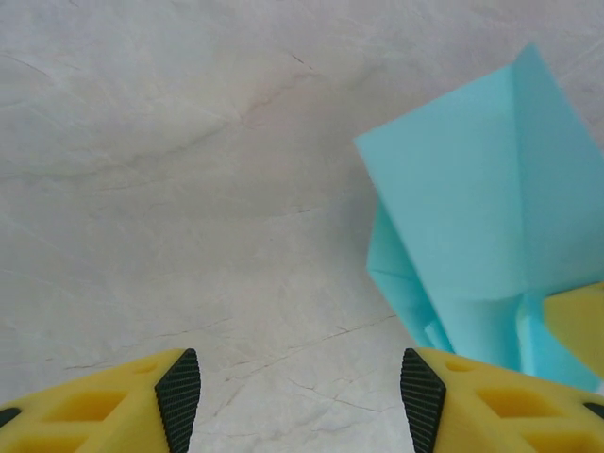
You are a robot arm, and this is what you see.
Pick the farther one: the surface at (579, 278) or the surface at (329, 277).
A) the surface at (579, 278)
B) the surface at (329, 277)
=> B) the surface at (329, 277)
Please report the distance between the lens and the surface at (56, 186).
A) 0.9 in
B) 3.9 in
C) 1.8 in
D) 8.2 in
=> D) 8.2 in
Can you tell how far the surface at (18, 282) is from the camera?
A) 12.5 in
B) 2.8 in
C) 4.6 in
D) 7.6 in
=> D) 7.6 in
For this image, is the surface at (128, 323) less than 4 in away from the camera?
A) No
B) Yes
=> A) No
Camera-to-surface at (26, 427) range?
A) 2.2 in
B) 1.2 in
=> A) 2.2 in
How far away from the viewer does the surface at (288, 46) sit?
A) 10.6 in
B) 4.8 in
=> A) 10.6 in
